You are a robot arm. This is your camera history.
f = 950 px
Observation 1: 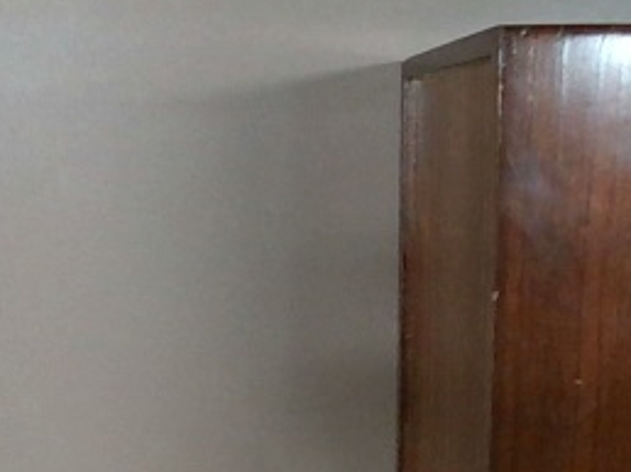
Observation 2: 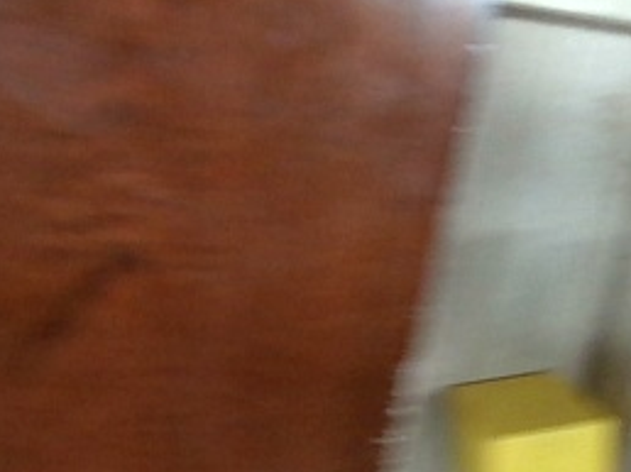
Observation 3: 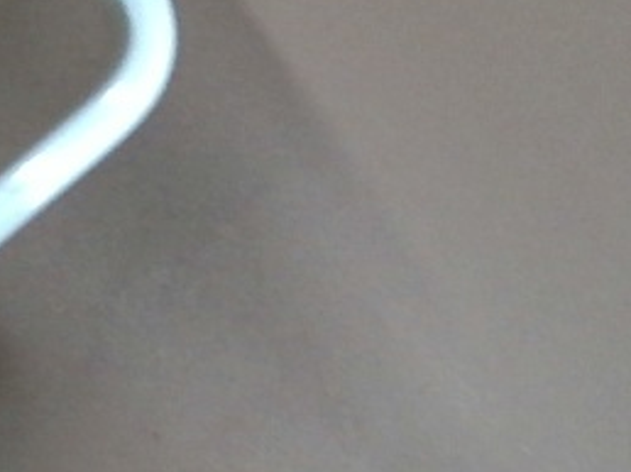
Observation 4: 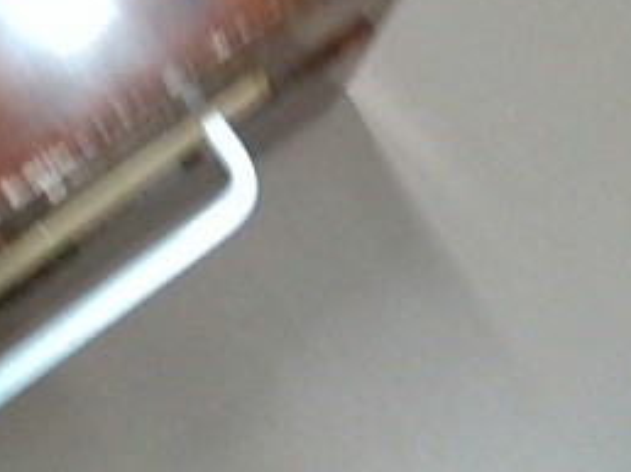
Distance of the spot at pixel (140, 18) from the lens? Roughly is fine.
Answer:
0.26 m
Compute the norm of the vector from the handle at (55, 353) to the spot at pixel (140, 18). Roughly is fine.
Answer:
0.11 m
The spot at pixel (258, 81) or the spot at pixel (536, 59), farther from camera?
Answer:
the spot at pixel (536, 59)
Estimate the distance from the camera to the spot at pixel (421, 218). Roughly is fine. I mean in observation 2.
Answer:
0.31 m
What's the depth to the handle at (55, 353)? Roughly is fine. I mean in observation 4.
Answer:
0.30 m
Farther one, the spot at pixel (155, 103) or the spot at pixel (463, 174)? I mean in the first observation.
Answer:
the spot at pixel (155, 103)
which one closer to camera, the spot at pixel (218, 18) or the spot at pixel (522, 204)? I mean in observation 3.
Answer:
the spot at pixel (218, 18)
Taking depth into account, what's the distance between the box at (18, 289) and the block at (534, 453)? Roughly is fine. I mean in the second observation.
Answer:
0.24 m
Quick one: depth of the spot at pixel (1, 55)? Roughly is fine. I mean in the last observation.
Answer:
0.25 m
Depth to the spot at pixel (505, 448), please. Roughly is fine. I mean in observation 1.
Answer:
0.42 m
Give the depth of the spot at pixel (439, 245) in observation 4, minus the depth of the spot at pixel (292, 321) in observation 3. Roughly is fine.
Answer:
0.17 m
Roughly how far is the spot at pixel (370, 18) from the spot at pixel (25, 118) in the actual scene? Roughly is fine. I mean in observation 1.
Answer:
0.23 m
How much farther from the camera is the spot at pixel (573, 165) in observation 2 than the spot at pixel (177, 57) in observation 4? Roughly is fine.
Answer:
0.29 m
